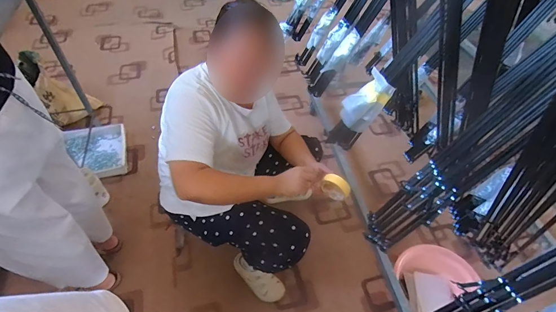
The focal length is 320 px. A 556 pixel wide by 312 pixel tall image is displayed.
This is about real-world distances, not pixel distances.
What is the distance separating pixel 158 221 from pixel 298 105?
1.083 meters

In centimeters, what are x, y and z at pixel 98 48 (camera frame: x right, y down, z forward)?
(-119.5, -71.8, 211.5)

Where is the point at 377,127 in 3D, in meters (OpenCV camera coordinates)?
(0.619, -0.177, 1.978)

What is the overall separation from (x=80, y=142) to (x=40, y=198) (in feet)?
2.924

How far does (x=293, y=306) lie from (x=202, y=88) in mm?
922

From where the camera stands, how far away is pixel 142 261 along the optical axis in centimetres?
137.4

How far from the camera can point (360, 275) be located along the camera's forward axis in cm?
148.0

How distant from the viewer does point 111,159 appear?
5.391 feet

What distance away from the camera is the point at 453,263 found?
1283 mm

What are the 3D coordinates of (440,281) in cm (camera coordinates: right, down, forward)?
(66.3, 51.5, 129.9)

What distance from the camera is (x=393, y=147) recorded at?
1851mm

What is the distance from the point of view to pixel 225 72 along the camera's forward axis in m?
0.884

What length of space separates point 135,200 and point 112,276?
0.391 m

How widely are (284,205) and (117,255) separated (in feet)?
2.596

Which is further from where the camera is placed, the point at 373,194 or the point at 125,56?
the point at 125,56

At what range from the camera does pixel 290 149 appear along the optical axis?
1181 millimetres

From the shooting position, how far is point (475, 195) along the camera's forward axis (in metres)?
1.057

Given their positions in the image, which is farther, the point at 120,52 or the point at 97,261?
the point at 120,52

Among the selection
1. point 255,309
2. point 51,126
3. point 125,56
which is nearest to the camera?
point 51,126

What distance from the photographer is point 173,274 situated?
1.355m

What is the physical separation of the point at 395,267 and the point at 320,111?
0.967 m

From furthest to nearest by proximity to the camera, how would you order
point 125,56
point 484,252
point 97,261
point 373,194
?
point 125,56, point 373,194, point 97,261, point 484,252

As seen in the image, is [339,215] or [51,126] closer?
[51,126]
